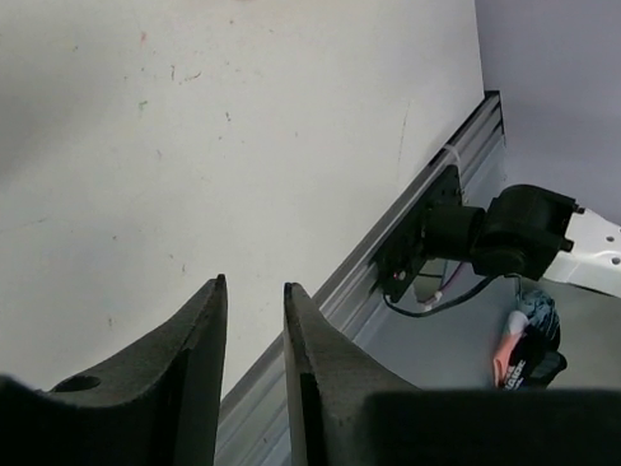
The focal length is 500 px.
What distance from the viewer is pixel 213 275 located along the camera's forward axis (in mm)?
347

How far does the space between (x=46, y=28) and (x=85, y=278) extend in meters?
0.132

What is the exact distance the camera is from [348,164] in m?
0.465

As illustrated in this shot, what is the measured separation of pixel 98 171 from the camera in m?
0.268

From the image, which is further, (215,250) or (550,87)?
(550,87)

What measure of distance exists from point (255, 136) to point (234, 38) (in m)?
0.069

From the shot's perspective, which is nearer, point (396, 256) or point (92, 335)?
point (92, 335)

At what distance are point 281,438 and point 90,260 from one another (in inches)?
9.63

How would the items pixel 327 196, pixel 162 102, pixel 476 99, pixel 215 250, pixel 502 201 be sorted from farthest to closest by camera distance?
pixel 476 99 → pixel 502 201 → pixel 327 196 → pixel 215 250 → pixel 162 102

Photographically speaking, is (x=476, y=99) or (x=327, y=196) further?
(x=476, y=99)

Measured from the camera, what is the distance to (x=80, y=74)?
25.3 centimetres

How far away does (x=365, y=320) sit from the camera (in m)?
0.522

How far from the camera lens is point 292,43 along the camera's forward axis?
0.384m

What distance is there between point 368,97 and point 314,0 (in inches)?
4.37

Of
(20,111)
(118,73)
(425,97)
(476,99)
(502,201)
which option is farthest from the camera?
(476,99)

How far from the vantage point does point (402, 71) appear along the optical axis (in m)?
0.526

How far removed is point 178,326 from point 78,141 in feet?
0.636

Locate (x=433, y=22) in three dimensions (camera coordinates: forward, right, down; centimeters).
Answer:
(56.8, 13.7, -23.7)

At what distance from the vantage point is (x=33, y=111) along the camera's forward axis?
236 millimetres

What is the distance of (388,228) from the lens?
1.755 ft

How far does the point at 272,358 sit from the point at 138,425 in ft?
1.181

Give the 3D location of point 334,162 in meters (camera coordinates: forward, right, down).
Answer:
(0.448, 0.020, -0.063)

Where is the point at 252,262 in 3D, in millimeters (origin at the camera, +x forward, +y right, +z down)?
(378, -45, 23)
